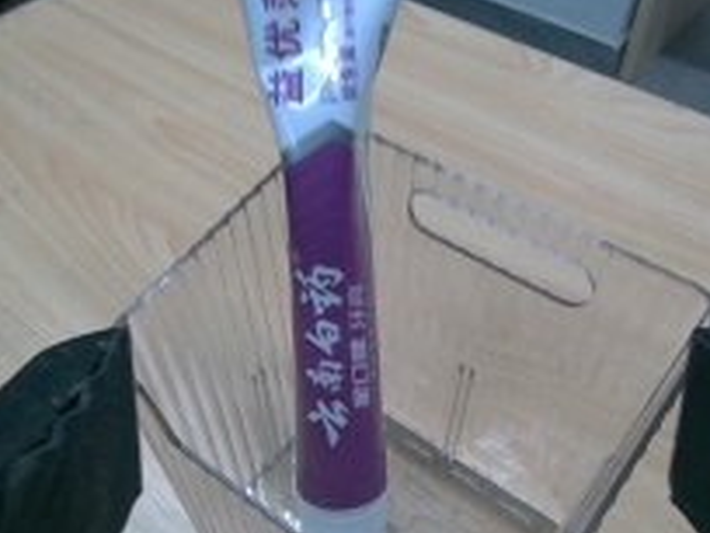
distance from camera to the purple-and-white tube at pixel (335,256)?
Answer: approximately 18.1 cm
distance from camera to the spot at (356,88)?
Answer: approximately 17.1 cm
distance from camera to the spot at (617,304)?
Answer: approximately 18.0 cm
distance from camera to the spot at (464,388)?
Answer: approximately 23.5 cm
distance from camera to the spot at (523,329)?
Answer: approximately 20.4 cm
